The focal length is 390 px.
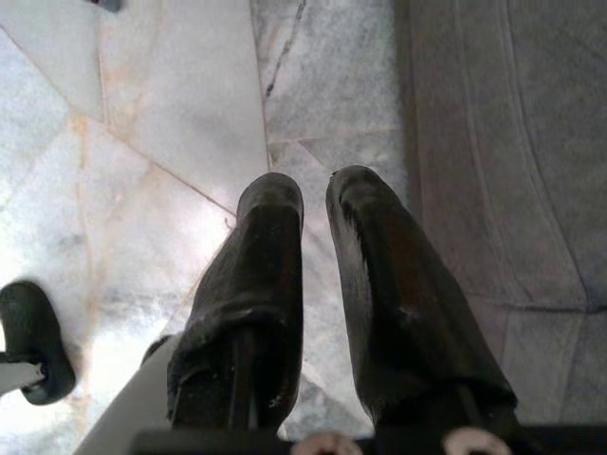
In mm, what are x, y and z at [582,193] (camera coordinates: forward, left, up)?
(281, -204, 22)

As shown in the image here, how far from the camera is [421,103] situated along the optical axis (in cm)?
41.6

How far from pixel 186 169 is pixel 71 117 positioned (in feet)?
0.673

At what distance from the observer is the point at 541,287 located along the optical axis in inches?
12.02

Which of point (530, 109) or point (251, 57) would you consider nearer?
point (530, 109)

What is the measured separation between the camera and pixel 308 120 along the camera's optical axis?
2.182 ft

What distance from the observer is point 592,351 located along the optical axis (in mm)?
290

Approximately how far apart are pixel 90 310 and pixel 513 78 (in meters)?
0.667

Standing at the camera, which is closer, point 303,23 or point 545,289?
point 545,289

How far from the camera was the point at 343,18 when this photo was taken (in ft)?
2.278

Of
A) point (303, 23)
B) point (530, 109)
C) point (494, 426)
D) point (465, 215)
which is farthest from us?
point (303, 23)

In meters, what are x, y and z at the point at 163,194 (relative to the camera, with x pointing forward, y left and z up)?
(0.636, 0.231, 0.048)

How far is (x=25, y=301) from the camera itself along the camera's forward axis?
616 mm

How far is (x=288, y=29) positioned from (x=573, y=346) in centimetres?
62.9

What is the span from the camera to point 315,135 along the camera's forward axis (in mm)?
665

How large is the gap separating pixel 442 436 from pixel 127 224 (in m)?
0.650

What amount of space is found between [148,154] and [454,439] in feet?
2.153

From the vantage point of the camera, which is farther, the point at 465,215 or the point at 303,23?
the point at 303,23

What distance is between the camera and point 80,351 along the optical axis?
2.092 feet

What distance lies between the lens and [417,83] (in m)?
0.422

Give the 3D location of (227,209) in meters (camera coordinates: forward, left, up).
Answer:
(0.648, 0.128, 0.025)

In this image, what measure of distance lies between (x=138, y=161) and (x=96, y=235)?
140mm

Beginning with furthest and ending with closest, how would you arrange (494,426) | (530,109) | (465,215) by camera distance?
(465,215), (530,109), (494,426)
